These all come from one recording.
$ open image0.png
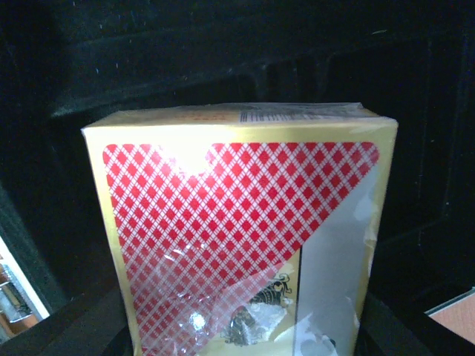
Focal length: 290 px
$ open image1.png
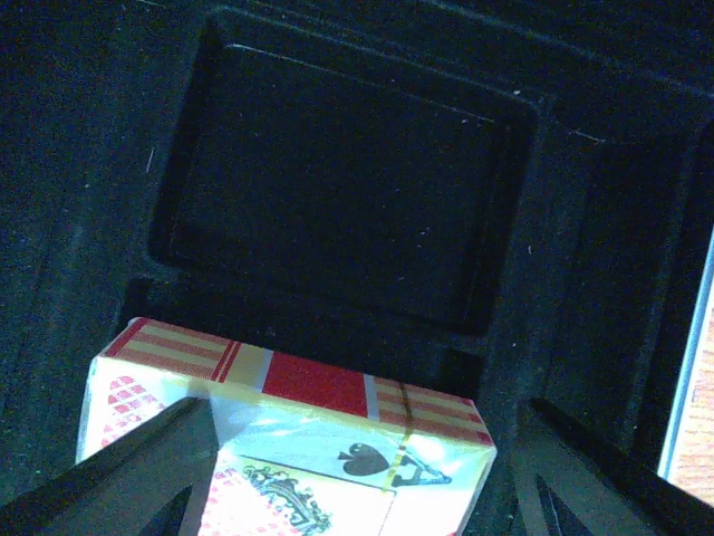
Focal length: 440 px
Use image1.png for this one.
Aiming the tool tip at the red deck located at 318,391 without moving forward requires 1.0 centimetres left and 0.5 centimetres up.
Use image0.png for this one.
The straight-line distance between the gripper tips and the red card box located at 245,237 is 3.6 centimetres.
